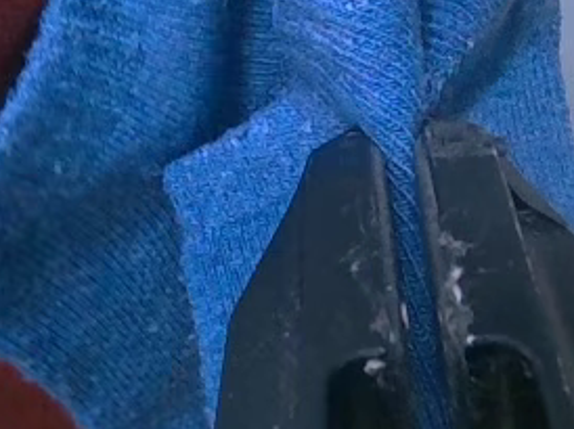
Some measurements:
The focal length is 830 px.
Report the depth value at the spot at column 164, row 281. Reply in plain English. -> It's about 10.9cm away.
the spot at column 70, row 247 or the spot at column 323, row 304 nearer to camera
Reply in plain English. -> The spot at column 323, row 304 is closest.
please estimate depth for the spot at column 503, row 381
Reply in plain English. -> Its depth is about 6.6cm.
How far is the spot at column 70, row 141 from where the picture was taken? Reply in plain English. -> Depth: 9.8cm.
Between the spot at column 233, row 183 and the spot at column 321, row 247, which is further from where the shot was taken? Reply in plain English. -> Farther: the spot at column 233, row 183
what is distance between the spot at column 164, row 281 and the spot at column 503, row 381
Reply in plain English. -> Close to 5.4cm.
